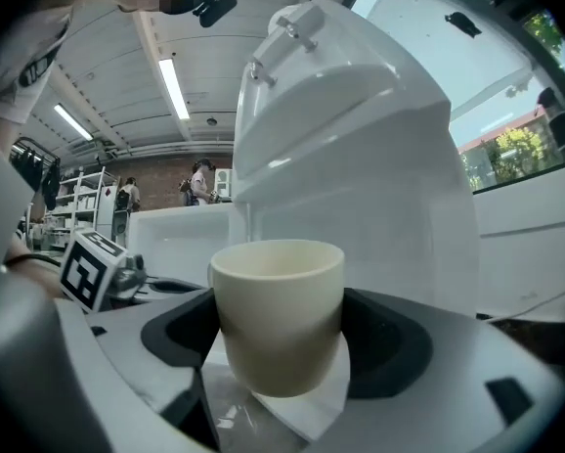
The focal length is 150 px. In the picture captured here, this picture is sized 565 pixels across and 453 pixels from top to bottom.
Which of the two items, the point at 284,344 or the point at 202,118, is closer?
the point at 284,344

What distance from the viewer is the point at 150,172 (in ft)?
9.640

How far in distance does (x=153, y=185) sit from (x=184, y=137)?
4.784 feet

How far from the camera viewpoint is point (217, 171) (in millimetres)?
3094

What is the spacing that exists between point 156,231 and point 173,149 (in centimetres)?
410.0

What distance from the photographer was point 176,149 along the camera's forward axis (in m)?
2.944

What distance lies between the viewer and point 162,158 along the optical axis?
9.993ft

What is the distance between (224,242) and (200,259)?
73 mm

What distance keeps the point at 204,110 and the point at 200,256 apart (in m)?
3.517

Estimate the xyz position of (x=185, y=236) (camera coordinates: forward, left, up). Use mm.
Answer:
(294, 219, -24)

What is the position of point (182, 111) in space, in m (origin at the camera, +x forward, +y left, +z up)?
(1.887, 1.803, 2.067)

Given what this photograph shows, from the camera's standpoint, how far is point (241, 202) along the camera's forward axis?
0.262 metres

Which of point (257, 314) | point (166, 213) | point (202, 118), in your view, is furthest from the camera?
point (202, 118)

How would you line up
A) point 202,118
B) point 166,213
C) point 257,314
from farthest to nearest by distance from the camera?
point 202,118, point 166,213, point 257,314

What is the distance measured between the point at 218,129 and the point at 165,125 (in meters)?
1.297

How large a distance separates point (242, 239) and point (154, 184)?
433.7cm

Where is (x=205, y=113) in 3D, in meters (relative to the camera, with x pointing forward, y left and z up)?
(2.409, 1.629, 2.406)

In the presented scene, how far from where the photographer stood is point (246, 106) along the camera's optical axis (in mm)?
258

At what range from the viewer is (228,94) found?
6.746 feet

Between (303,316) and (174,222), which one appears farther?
(174,222)

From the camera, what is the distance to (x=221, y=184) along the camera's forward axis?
10.099 ft

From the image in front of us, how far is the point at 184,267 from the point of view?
298 mm
